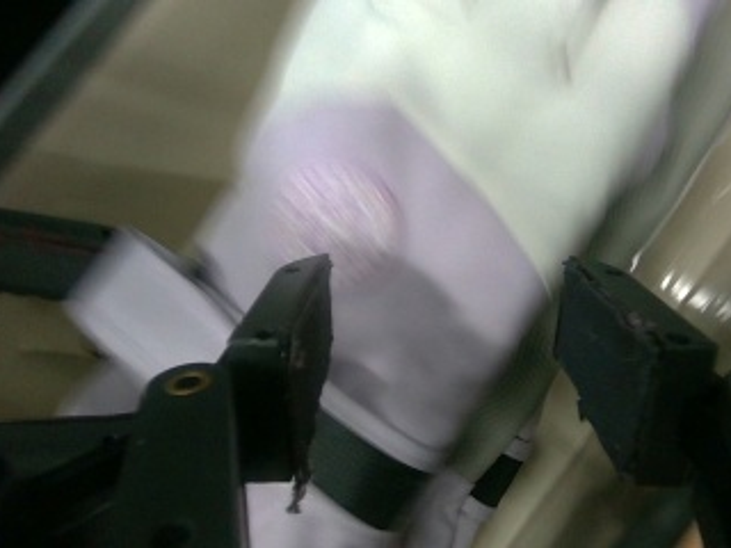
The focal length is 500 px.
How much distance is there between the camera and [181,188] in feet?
0.668

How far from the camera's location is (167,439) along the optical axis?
0.200 ft

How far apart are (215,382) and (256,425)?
0.035 ft

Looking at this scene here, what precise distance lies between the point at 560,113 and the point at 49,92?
0.148 metres

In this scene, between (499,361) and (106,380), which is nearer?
(499,361)

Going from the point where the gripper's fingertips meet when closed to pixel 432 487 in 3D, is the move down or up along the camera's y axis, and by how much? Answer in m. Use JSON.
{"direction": "down", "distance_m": 0.042}

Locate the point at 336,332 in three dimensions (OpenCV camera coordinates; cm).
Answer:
(-0.7, 1.4, 12.1)

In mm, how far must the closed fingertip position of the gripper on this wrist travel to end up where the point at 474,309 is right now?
9

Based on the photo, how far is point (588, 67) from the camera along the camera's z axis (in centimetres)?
11.0

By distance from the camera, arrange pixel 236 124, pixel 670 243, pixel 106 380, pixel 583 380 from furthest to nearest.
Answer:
pixel 236 124
pixel 670 243
pixel 106 380
pixel 583 380

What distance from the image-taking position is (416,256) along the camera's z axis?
0.121 meters

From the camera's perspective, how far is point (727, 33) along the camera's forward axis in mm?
126

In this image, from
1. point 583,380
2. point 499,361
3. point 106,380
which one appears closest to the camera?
point 583,380

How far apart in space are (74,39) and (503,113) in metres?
0.130

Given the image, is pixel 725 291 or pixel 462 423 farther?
pixel 725 291

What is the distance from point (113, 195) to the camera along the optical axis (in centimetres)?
18.5

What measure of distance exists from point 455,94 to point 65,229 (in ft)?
0.343

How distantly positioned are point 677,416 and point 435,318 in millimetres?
58

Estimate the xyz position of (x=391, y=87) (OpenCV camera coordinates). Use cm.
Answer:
(0.6, -4.5, 11.9)

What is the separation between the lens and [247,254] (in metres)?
0.126

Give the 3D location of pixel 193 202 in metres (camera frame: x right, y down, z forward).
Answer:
(-0.072, -0.030, 0.212)

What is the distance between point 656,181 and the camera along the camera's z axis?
0.126 metres

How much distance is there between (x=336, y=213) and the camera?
0.391ft

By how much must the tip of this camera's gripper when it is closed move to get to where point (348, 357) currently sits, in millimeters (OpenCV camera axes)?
(-20, 12, 9)

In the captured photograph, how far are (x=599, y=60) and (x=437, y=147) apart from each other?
4.2 centimetres

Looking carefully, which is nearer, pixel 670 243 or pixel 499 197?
pixel 499 197

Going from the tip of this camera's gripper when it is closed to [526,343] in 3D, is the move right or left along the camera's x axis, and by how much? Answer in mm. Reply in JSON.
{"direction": "right", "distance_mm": 21}
